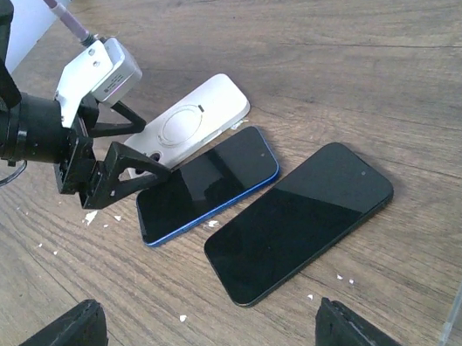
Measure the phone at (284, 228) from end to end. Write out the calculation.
Physical span ≈ 14.6 cm
Endpoints: (219, 278), (368, 165)
Span in pixels = √((368 − 219)² + (278 − 165)²) = 187 px
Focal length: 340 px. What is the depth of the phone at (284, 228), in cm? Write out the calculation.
Distance from the camera = focal length × physical span ÷ span in pixels = 340 × 14.6 ÷ 187 = 26.5 cm
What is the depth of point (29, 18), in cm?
77.5
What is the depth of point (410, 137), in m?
0.267
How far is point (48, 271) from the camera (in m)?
0.382
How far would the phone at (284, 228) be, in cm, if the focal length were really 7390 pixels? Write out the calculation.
Distance from the camera = focal length × physical span ÷ span in pixels = 7390 × 14.6 ÷ 187 = 577.0 cm
